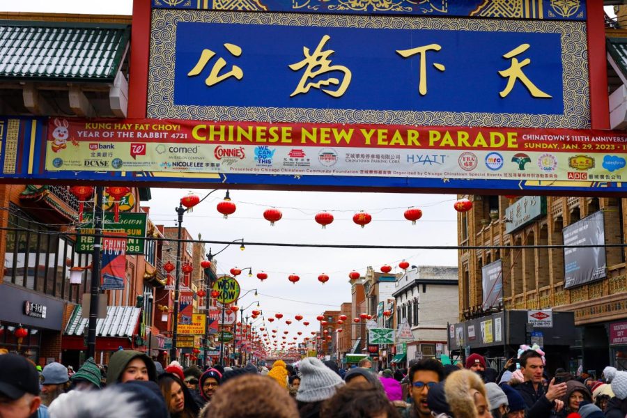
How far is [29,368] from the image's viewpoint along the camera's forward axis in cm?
355

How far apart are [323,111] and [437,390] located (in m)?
6.65

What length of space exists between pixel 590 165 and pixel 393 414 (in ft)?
27.8

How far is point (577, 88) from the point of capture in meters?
11.2

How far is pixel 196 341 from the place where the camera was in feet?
184

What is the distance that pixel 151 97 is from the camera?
35.8 ft

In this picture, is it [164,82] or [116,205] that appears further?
[116,205]

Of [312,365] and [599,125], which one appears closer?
[312,365]

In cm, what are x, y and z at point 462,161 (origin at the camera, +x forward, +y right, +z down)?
(1075, 222, -71)

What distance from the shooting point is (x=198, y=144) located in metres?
10.6

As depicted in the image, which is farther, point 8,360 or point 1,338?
point 1,338

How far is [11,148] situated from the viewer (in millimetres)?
10570

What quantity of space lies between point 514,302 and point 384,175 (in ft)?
96.1

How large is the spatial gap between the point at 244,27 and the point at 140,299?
2951cm

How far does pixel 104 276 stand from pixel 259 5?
70.7 feet

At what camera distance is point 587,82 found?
36.8ft

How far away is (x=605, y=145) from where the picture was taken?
1084cm

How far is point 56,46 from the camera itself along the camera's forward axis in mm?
10734

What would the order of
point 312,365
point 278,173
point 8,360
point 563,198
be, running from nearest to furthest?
point 8,360 → point 312,365 → point 278,173 → point 563,198

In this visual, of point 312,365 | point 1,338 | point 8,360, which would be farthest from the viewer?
point 1,338

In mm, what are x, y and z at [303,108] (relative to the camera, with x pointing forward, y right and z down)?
(10891, -153, -1524)

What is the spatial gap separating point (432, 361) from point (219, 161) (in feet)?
17.2

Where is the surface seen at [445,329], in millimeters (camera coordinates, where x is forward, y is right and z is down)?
(58562, 10746, 9782)
